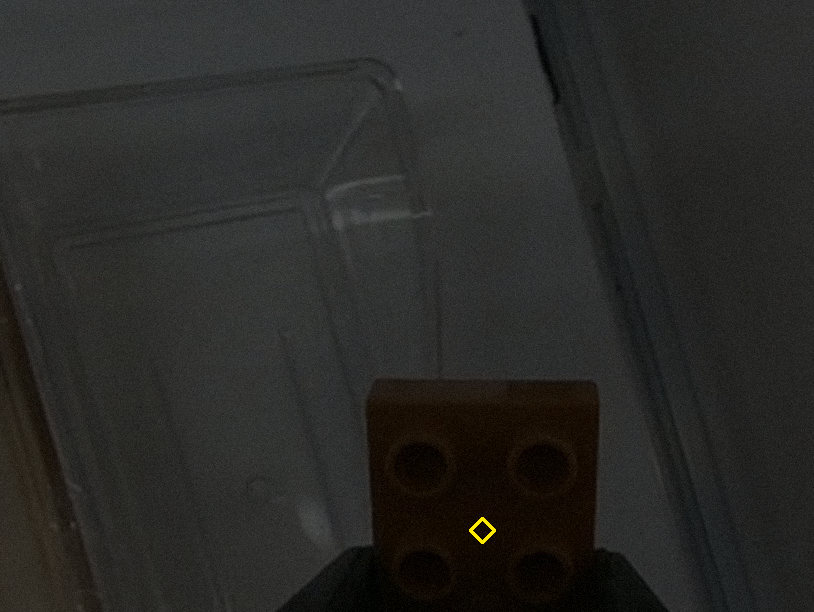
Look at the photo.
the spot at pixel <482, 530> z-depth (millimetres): 134
